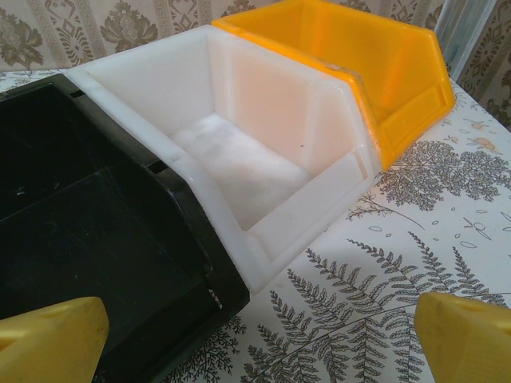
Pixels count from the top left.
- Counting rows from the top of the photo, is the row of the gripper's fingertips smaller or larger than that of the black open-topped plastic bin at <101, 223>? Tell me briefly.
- The row number is larger for the gripper's fingertips.
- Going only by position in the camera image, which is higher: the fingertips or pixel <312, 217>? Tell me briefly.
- In the camera image, pixel <312, 217> appears higher than the fingertips.
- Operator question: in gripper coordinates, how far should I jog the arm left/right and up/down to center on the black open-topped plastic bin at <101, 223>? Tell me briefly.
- Move 109 mm left and 40 mm down.
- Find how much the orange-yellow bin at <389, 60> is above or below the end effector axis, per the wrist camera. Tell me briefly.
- Roughly 61 mm up.
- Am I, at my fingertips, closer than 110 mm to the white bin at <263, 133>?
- No
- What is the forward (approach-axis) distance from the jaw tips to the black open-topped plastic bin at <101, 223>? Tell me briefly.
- It's 118 mm.
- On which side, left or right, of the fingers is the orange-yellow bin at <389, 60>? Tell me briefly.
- Right, no doubt.
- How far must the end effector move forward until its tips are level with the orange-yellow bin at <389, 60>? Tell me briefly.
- That'd be 233 mm.
